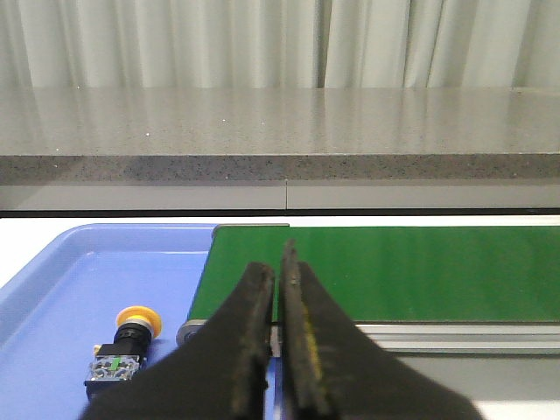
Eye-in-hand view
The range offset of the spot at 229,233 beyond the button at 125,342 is 8.4 centimetres.
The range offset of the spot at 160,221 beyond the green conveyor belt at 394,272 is 25.6 centimetres.
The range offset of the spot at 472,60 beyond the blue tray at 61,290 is 68.5 centimetres.
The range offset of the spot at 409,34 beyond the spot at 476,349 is 81.5 centimetres.
